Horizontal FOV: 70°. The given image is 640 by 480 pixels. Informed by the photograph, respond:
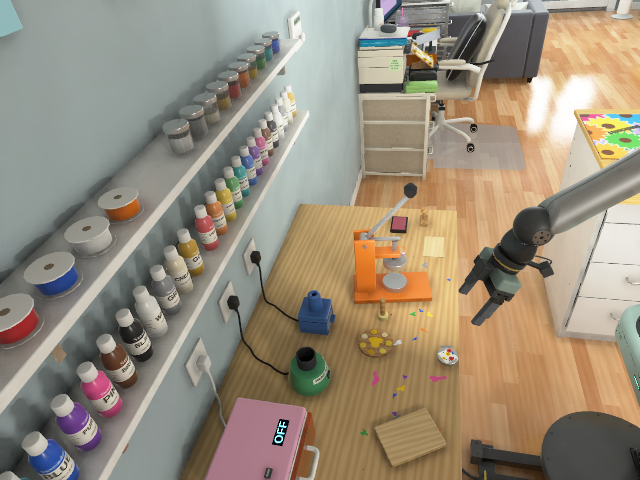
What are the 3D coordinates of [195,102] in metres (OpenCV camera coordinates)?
(-0.240, -0.265, 0.884)

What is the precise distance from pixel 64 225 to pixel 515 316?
218.3cm

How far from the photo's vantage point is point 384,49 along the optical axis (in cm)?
291.6

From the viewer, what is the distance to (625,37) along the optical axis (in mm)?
5456

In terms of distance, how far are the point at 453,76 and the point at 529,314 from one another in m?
1.903

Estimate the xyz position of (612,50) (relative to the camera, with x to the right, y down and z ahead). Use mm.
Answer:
(3284, -2128, 5157)

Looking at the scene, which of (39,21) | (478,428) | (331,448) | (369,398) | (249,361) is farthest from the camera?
(478,428)

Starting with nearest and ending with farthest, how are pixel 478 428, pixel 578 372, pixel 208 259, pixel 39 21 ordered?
pixel 39 21, pixel 208 259, pixel 478 428, pixel 578 372

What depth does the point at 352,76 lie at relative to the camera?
2.932m

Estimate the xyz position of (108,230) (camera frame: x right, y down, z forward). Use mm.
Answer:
(-286, -13, 621)

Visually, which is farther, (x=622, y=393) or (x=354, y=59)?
(x=354, y=59)

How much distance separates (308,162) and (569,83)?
3.780 meters

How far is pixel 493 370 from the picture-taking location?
209.5 cm

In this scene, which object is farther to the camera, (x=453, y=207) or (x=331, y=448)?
(x=453, y=207)

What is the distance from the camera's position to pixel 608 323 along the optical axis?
205.6 centimetres

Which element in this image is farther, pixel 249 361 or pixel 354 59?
pixel 354 59

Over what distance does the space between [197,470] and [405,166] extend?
2.717m

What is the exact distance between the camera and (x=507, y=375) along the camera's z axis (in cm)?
206.8

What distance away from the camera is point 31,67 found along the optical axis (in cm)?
60.9

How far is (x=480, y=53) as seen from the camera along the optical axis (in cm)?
319.7

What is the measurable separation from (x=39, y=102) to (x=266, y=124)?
642 mm

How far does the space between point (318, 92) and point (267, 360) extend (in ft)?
4.289

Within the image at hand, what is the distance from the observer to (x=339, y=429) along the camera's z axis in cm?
111.6
